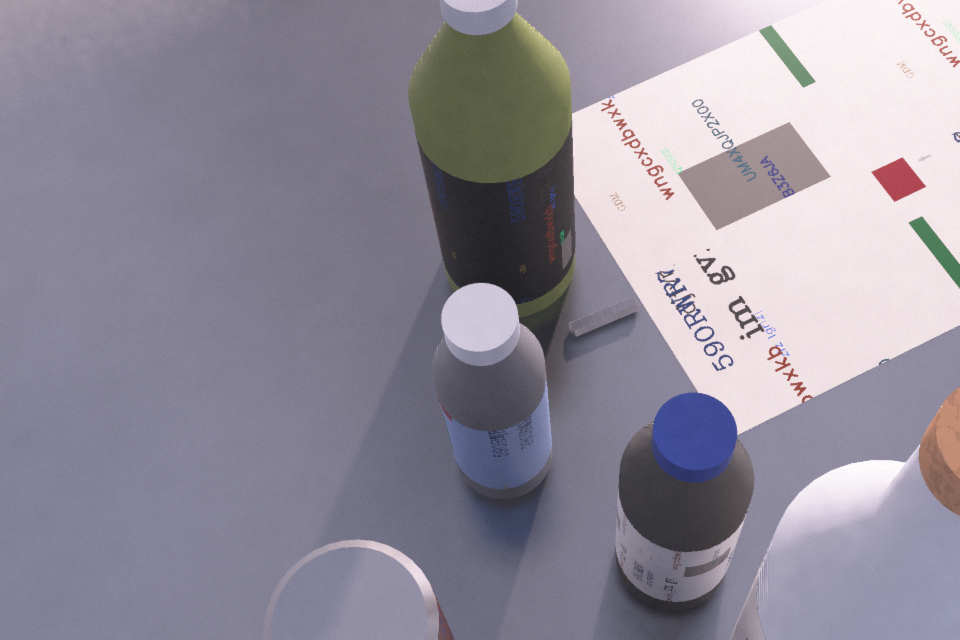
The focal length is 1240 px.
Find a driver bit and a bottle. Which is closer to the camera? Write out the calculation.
Driver bit: at (603, 316), depth ≈ 63.2 cm
Bottle: at (493, 393), depth ≈ 50.0 cm
Depths: 50.0 < 63.2
Answer: bottle
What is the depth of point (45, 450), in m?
0.632
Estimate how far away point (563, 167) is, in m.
0.553
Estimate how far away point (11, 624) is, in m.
0.592
